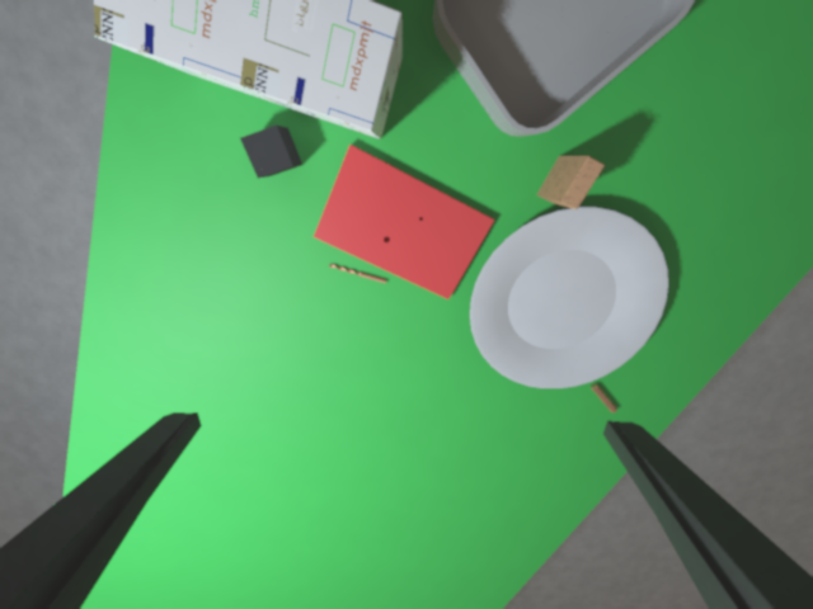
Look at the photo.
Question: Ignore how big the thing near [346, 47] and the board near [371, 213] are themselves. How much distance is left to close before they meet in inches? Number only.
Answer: 0.5

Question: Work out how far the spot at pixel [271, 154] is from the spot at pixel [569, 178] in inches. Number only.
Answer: 9.7

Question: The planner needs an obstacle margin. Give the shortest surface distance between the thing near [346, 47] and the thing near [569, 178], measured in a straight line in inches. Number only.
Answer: 6.1

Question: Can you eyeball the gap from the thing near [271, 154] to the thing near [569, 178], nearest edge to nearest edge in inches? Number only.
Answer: 8.7

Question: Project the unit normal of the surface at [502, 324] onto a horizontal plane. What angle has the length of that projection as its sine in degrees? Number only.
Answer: 21

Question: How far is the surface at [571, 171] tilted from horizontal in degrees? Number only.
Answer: 89

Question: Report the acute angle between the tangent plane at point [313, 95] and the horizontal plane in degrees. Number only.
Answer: 0

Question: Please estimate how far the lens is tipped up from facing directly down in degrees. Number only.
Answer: 23

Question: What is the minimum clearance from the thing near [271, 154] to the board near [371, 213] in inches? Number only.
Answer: 1.3

